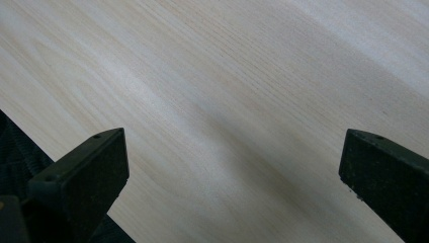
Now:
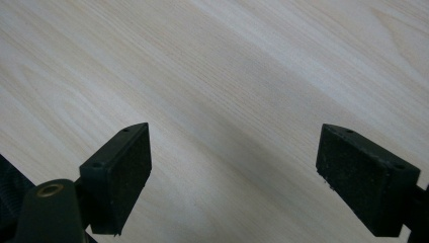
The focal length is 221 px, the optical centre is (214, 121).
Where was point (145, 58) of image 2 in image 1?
[160, 27]
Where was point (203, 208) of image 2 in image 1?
[226, 200]
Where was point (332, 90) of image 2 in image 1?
[398, 66]
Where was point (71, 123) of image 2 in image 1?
[85, 102]
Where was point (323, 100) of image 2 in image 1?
[383, 80]
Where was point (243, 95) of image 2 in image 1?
[277, 73]
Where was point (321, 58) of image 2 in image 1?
[387, 21]
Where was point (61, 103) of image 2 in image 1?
[74, 81]
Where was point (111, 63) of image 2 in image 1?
[124, 34]
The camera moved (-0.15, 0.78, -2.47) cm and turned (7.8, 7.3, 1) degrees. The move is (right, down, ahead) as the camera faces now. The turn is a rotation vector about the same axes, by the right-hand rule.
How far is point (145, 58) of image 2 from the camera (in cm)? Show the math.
Same point in image 1: (160, 27)
Lens distortion: small
Without the rotation = (160, 27) rotated by (-7.8, -7.3, -1) degrees = (131, 59)
Parallax in x = 131 - 145 = -14 px
Pixels from centre = 131 - 214 = -83 px
Depth = (focal length * move right - pixels from centre * move ahead) / parallax = (221 * (-0.15) - (-83) * (-2.47)) / (-14) = (-33.15 - 205.01) / (-14) = -238.16 / (-14) = 17.0 cm
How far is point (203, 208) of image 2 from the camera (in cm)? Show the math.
Same point in image 1: (226, 200)
Lens distortion: small
Without the rotation = (226, 200) rotated by (-7.8, -7.3, -1) degrees = (199, 236)
Parallax in y = 236 - 208 = 28 px
Pixels from centre = 236 - 121 = 115 px
Depth = (focal length * move down - pixels from centre * move ahead) / parallax = (221 * 0.78 - 115 * (-2.47)) / 28 = (172.38 - (-284.05)) / 28 = 456.43 / 28 = 16.3 cm
